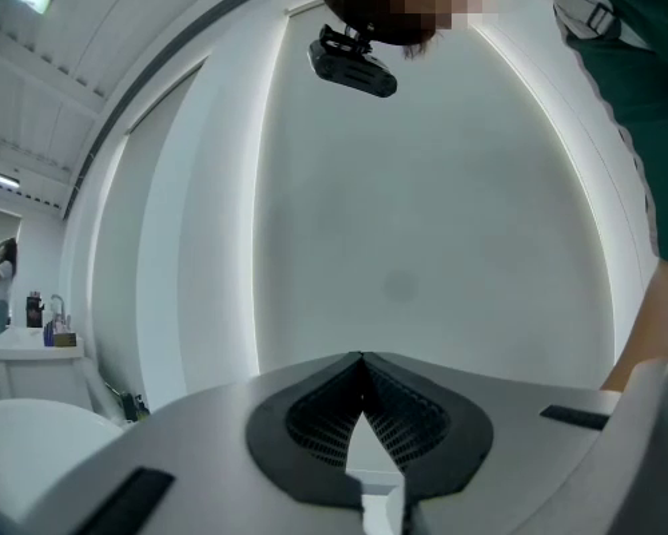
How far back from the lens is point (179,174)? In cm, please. 31.9 centimeters from the camera.
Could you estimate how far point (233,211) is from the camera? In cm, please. Roughly 42.3 centimeters.
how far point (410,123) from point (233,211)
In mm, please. 440 millimeters
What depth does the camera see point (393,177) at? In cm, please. That's 36.2 centimeters.
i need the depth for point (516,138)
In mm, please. Close to 270 millimeters.
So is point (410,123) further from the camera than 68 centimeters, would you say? No
